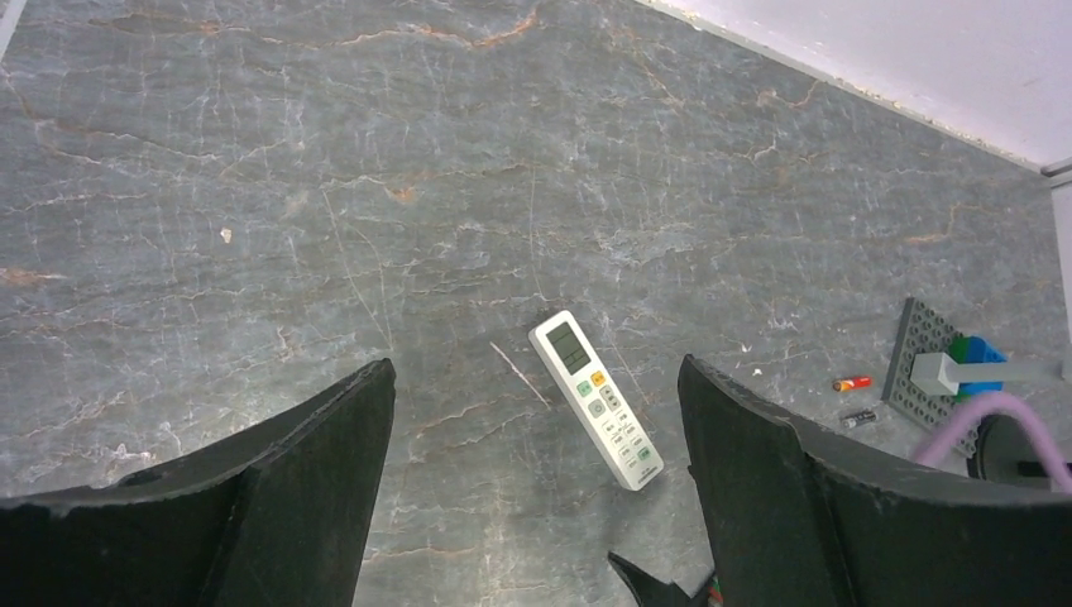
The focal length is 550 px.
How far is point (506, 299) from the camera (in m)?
0.43
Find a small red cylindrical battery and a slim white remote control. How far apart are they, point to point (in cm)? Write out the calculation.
Small red cylindrical battery: at (857, 382), depth ≈ 54.1 cm
Slim white remote control: at (560, 342), depth ≈ 42.4 cm
Gap across the image ≈ 30.5 cm
Depth gap = 54.1 − 42.4 = 11.7 cm
Straight-line distance = √(gap across the image² + depth gap²) = √(30.5² + 11.7²) = 32.7 cm
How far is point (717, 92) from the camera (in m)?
0.56
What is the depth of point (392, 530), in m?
0.37
